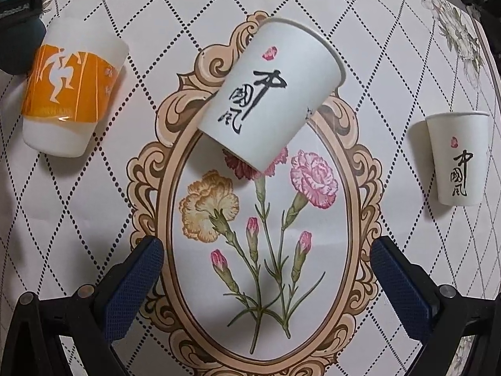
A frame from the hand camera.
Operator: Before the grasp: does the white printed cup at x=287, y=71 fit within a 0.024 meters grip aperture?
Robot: Nope.
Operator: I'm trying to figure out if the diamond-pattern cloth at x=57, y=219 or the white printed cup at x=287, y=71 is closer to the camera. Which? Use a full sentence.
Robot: Of the diamond-pattern cloth at x=57, y=219 and the white printed cup at x=287, y=71, the camera is closer to the white printed cup.
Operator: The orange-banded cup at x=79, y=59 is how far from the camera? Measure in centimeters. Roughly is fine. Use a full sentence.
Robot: The orange-banded cup at x=79, y=59 appears at a camera distance of 11 centimeters.
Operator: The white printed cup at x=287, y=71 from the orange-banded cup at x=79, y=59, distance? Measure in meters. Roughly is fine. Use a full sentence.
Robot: Going straight from the white printed cup at x=287, y=71 to the orange-banded cup at x=79, y=59 covers 0.13 meters.
